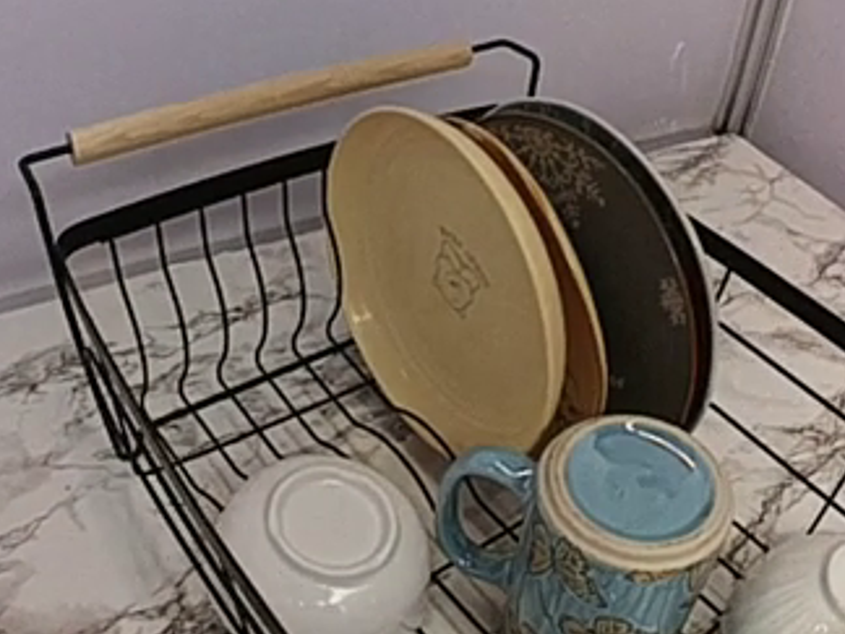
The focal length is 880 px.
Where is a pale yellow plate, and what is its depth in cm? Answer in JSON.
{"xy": [452, 277], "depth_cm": 47.4}
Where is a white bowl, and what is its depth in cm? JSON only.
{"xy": [327, 554], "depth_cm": 36.3}
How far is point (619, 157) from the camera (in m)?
0.415
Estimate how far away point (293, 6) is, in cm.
60.8
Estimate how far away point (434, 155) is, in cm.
42.8
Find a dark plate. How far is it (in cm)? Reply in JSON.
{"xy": [635, 254], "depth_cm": 41.7}
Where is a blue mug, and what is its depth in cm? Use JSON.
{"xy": [624, 554], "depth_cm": 32.2}
